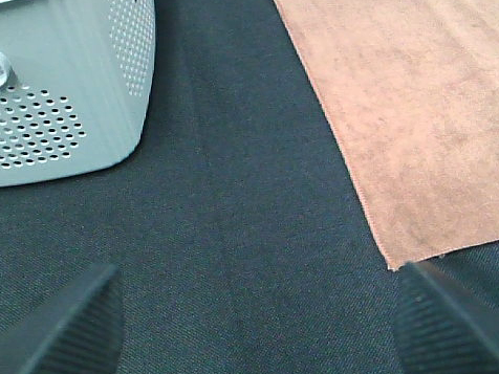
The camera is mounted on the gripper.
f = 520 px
Q: If we only count the gripper's forward direction, how far is the basket at (29, 136) from the fingertips? Use a full sentence.
A: Along the gripper's pointing direction, the basket at (29, 136) lies ahead of the fingertips by 30.6 cm.
Q: In which direction and by how much should the end effector translate sideways to align with the basket at (29, 136)? Use a full sentence.
A: With respect to the gripper tips, the lateral displacement of the basket at (29, 136) is 18.1 cm left.
